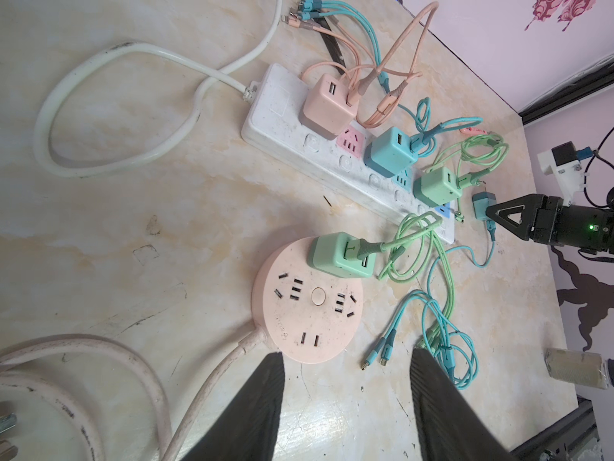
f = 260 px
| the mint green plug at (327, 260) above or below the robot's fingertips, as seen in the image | Above. |
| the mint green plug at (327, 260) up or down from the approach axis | Down. |
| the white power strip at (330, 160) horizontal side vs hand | Left. |
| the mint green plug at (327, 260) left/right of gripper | Left. |
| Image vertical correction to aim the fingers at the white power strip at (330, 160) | Up. |
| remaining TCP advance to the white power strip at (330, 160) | 8 in. |
